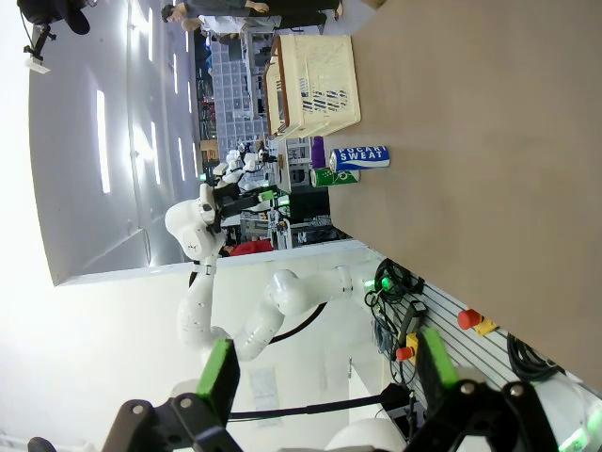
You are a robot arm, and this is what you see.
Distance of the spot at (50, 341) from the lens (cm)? Close to 185.4 centimeters.
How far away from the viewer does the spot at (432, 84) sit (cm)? Depth: 53.2 centimeters.
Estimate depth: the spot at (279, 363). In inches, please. Around 87.5 inches.
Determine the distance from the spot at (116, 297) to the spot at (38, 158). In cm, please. Approximately 117.7 centimeters.
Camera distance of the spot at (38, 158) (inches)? The spot at (38, 158) sits about 73.6 inches away.
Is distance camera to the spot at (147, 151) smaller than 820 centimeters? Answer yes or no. yes
